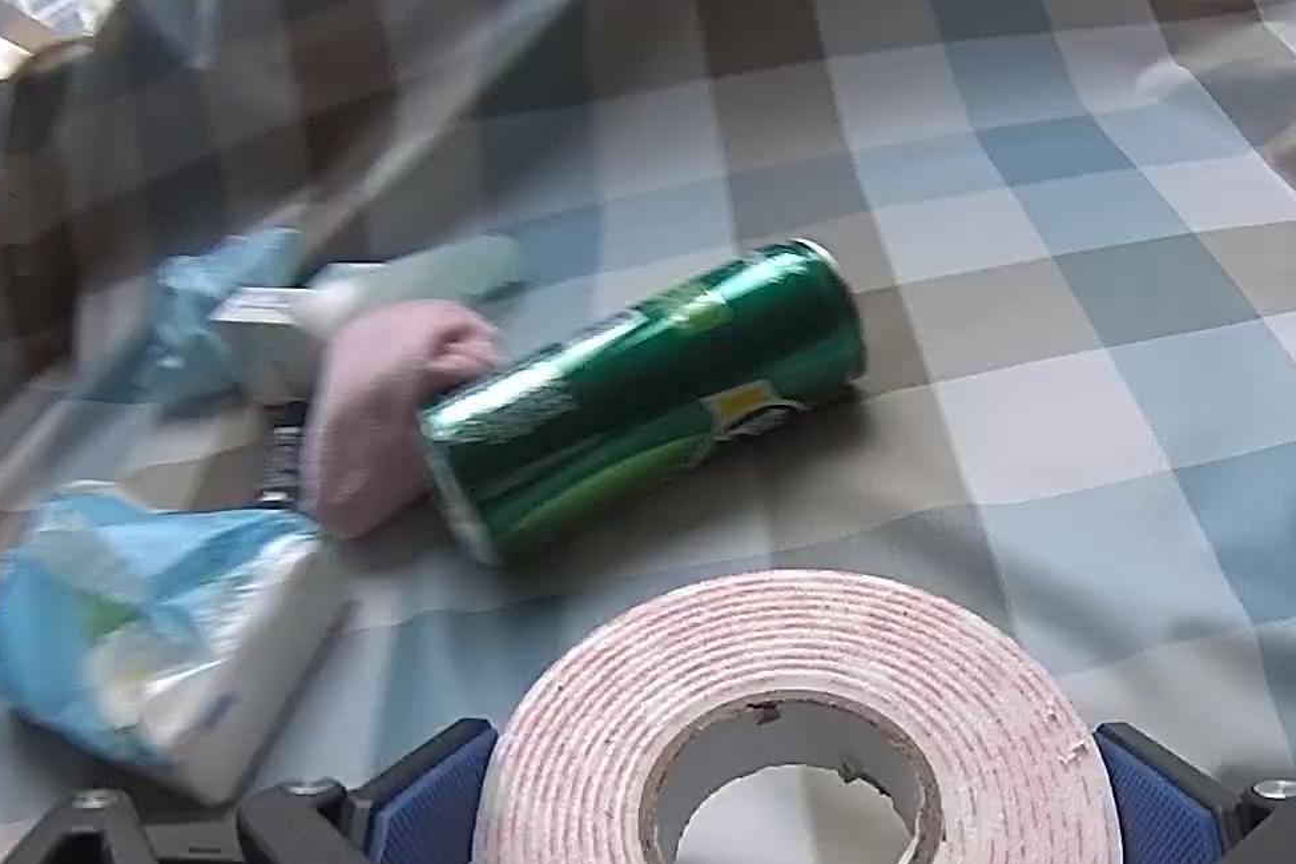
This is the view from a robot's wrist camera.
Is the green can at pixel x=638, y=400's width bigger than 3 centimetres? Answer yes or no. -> yes
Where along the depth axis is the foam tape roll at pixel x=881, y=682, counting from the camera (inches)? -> 5.6 inches
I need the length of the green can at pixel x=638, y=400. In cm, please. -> 14.0 centimetres
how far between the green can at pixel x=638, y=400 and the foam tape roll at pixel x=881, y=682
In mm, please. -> 169 millimetres
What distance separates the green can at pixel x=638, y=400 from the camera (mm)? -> 290 millimetres
